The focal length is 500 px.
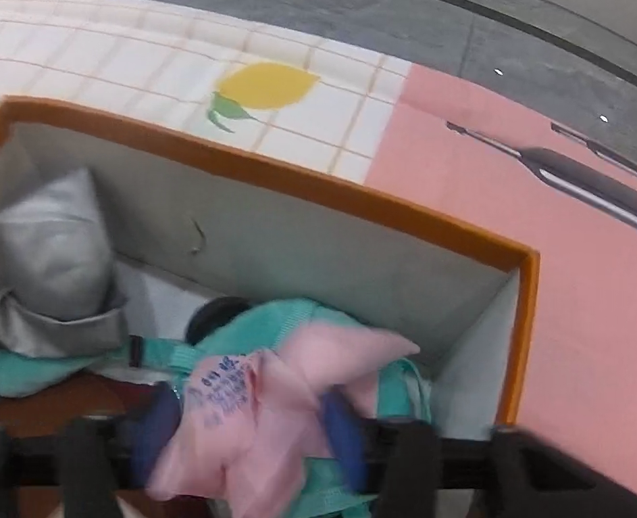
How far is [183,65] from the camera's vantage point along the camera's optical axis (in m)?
0.338

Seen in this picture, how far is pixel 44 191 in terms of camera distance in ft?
0.600

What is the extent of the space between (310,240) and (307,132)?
0.480 ft

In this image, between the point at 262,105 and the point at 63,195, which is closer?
the point at 63,195

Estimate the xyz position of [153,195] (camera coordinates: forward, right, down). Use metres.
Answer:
(0.197, -0.066, -0.026)

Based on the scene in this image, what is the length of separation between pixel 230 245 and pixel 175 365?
5.8cm

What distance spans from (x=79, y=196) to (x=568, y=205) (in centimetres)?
28.4

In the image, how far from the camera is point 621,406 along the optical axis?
24.2cm

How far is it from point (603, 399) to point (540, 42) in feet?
3.674

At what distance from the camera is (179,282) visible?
25.3 cm

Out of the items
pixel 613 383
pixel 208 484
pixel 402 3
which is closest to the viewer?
pixel 208 484

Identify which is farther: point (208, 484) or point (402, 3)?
point (402, 3)

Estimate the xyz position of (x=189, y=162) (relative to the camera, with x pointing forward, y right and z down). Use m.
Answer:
(0.171, -0.044, -0.034)

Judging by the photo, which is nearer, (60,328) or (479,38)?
(60,328)

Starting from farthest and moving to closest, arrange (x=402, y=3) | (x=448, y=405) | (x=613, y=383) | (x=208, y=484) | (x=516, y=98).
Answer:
(x=402, y=3)
(x=516, y=98)
(x=613, y=383)
(x=448, y=405)
(x=208, y=484)

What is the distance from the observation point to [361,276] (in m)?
0.193

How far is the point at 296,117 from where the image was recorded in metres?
0.318

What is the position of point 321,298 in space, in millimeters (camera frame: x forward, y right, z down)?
(217, 2, 17)

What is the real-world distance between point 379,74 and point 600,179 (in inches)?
6.84

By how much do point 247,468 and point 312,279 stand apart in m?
0.081

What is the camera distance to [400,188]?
29.7cm

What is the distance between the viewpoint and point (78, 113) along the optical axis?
167mm

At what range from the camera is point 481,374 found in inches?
6.28
